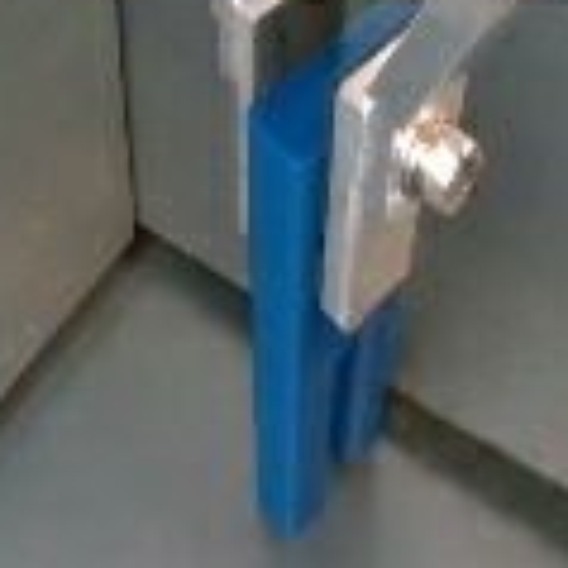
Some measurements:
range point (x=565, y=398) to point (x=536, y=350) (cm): 1
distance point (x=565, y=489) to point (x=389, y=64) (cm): 11
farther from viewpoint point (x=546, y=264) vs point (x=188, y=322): point (x=188, y=322)
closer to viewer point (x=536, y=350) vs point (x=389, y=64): point (x=389, y=64)
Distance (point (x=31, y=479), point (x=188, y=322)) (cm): 6
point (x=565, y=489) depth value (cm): 19
